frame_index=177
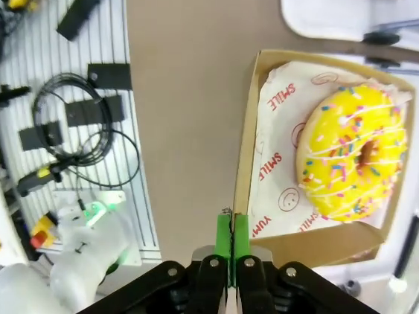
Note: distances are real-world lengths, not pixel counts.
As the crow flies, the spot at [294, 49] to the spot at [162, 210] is 14.2 in.
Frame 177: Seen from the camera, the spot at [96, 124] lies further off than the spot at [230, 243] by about 18.1 in.
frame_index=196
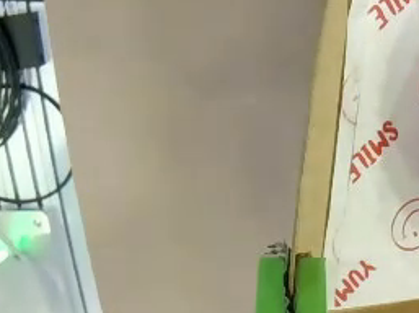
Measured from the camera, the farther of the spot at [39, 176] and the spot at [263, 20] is the spot at [39, 176].
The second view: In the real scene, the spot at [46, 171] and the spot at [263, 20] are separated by 14.2 in, point to point.
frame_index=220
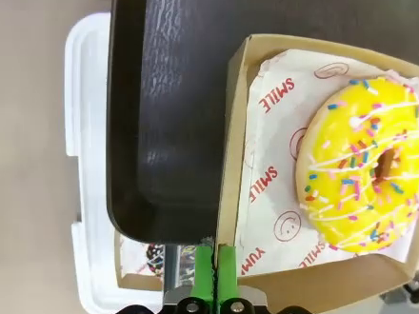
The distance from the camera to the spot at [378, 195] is 6.6 in.
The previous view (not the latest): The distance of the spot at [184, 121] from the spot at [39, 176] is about 11.3 in.
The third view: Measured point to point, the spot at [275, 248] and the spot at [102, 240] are 14.1 in apart.
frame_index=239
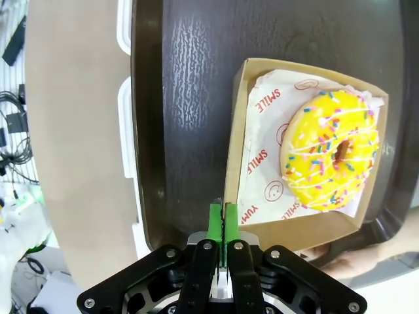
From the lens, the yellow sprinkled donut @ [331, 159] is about 6.3 in away.
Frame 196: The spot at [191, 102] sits 18.0 in from the camera.
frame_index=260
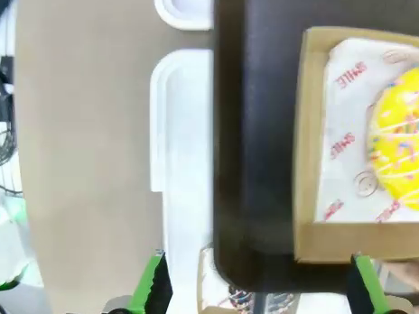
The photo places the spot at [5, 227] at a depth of 24.8 in.
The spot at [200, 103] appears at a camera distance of 15.9 in.
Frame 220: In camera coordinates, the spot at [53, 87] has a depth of 16.4 in.
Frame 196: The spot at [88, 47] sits 18.1 in from the camera.
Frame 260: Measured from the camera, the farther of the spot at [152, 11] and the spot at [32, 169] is the spot at [32, 169].
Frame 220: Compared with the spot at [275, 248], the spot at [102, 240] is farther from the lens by 11.5 in.
